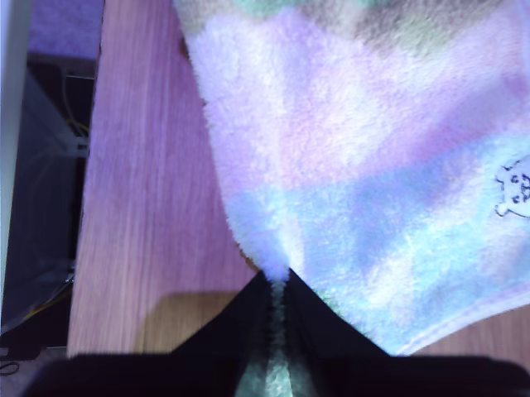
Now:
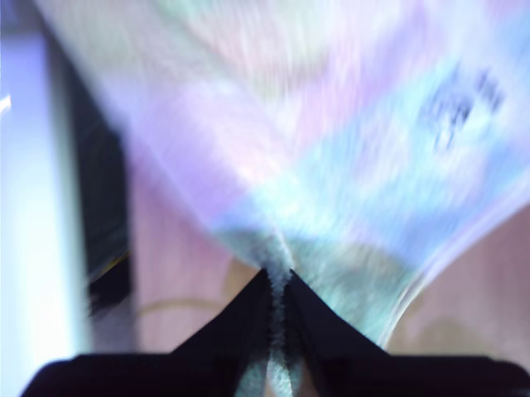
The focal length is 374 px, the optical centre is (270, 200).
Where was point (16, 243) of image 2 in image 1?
out of view
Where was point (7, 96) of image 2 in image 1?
out of view
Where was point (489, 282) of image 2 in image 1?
hidden
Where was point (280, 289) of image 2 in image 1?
on the gripper
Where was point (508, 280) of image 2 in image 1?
hidden
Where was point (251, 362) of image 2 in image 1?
on the gripper
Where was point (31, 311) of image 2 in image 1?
out of view
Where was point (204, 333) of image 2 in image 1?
on the gripper
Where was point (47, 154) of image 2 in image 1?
out of view
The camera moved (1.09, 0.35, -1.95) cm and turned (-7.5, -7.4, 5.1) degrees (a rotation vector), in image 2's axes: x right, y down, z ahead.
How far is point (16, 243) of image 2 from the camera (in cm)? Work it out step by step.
In image 1: out of view, so can't triangulate
Depth: about 16.7 cm
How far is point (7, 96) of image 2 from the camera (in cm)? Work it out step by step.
In image 1: out of view, so can't triangulate
Depth: about 16.7 cm
